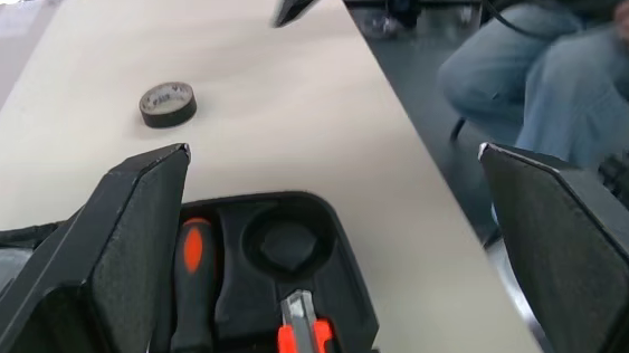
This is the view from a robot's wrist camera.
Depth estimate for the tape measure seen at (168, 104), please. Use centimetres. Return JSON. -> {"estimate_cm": 40.4}
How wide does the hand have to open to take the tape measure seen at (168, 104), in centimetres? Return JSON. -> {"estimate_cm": 4.9}
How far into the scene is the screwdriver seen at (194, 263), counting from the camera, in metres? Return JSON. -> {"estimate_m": 0.258}
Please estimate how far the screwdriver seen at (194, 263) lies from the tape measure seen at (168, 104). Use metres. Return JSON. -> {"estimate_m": 0.189}
